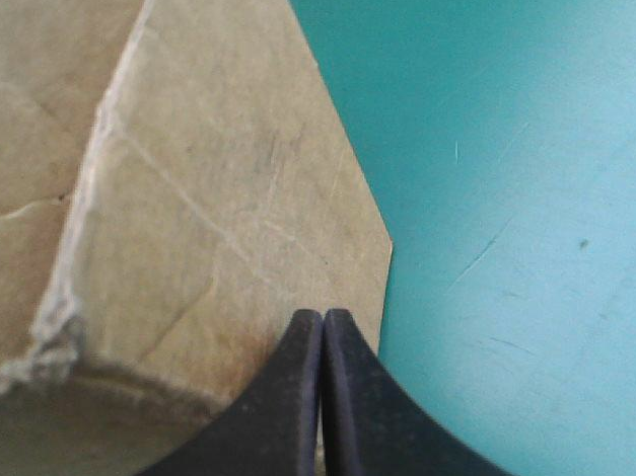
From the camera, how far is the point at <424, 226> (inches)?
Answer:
Close to 9.7 inches.
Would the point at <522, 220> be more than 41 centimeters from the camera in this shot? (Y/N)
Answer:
N.
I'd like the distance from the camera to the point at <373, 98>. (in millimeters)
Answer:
About 282 millimeters.
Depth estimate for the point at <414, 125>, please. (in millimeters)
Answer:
It's 268 millimeters away.
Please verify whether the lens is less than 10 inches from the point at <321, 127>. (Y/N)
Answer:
Y.
